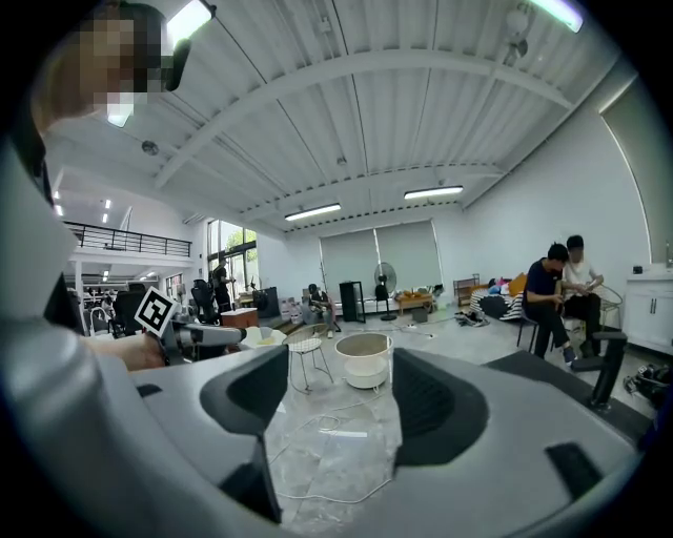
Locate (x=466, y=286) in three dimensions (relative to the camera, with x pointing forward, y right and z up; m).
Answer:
(3.789, 3.636, -0.460)

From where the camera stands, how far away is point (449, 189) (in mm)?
2534

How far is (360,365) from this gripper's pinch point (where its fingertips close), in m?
1.551

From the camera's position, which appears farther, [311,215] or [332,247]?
[332,247]

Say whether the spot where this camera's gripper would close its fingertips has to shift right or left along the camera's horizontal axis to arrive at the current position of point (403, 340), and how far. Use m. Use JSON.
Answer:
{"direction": "right", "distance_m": 1.104}

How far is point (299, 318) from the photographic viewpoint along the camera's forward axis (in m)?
4.378

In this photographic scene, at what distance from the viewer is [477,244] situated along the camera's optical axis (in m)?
3.564

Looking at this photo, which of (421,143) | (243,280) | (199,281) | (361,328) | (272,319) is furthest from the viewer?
(243,280)

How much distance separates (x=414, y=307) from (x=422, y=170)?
3374 mm

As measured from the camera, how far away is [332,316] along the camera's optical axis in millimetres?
3461

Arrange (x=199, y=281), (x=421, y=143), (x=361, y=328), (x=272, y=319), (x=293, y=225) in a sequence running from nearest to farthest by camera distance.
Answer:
(x=421, y=143) → (x=199, y=281) → (x=361, y=328) → (x=272, y=319) → (x=293, y=225)

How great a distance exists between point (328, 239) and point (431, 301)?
3.559 meters

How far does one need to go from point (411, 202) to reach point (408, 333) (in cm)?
338.0

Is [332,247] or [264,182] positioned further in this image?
[332,247]

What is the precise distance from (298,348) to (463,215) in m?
5.462

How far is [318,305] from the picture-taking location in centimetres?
335.5

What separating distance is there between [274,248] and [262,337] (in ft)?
10.991

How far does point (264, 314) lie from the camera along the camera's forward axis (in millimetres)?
4401

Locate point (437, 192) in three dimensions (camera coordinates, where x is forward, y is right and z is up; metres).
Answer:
(2.635, 1.951, 1.525)

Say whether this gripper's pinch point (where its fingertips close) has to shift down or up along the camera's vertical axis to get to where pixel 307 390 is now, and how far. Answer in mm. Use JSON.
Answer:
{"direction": "down", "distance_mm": 1287}

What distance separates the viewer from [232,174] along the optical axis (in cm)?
202.3

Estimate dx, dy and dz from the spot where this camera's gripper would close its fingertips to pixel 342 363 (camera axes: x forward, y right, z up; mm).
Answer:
(1957, 58, -1270)

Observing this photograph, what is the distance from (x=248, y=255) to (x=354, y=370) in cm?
608.2

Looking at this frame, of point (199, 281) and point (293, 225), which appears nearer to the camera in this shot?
point (199, 281)

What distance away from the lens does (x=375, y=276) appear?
4.646 meters

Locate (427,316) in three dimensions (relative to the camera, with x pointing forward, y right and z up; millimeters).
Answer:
(3182, 1974, -1039)

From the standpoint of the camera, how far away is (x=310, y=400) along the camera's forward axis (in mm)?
1322
